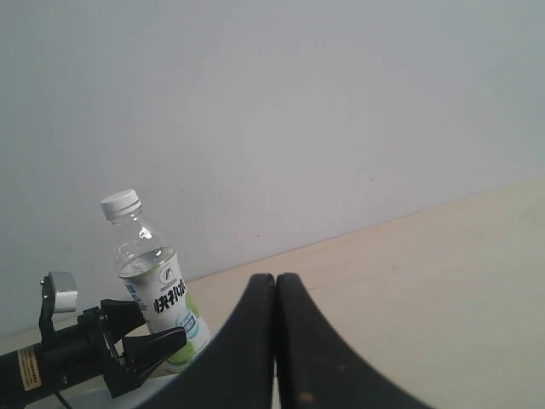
> Would the test x < width / 2 evaluate to true for the bottle @ (161,308)?
yes
> Taking the top-left corner as the origin, which would have the minimum y pixel coordinate, the cap @ (118,205) or the bottle @ (161,308)?
the cap
